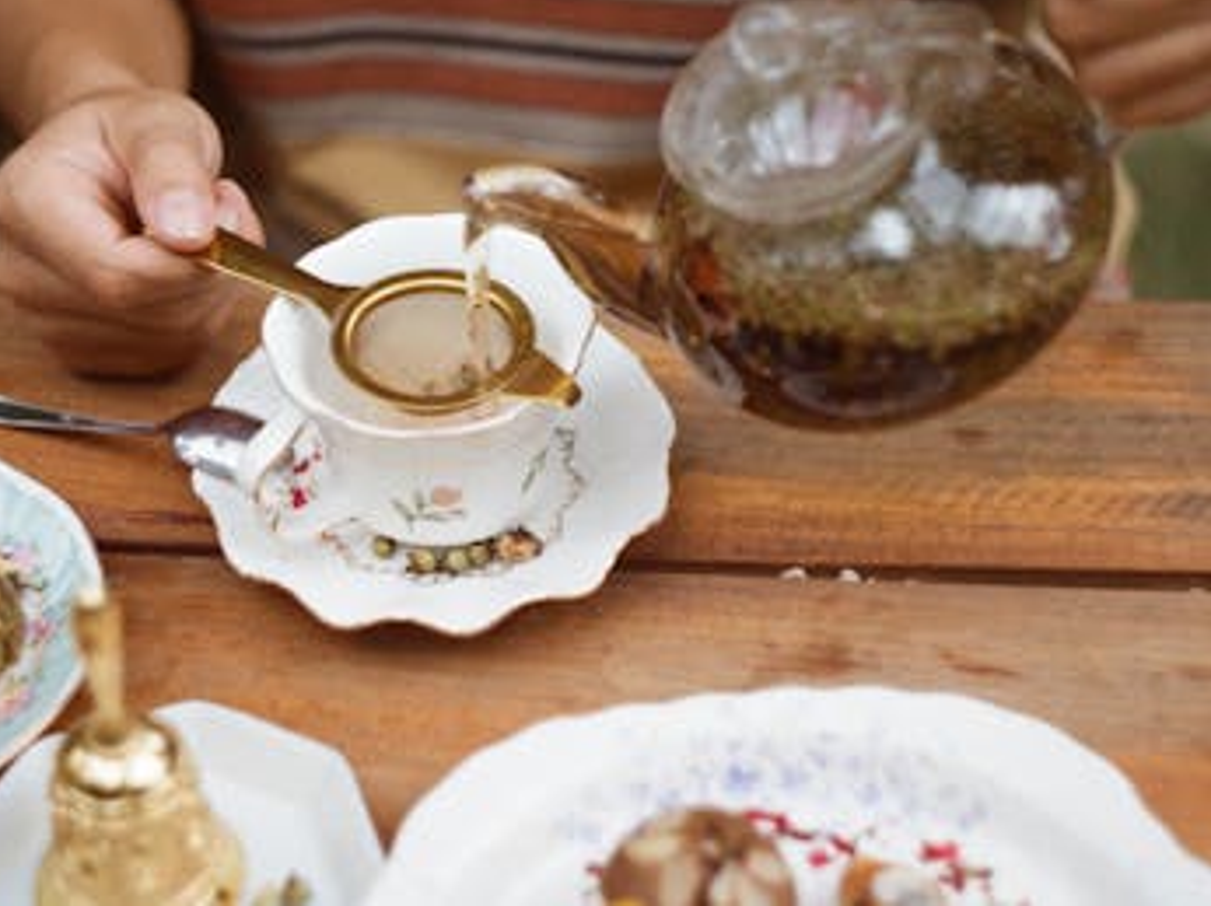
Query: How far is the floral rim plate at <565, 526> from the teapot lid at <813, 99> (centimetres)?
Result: 19.2 cm
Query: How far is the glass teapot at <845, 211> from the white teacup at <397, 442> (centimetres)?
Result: 17.7 cm
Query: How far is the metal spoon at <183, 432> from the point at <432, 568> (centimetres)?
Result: 10.7 cm
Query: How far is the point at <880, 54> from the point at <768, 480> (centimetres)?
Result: 20.8 cm
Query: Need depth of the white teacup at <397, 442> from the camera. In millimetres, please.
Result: 935 mm
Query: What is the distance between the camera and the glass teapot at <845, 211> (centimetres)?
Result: 83.4 cm
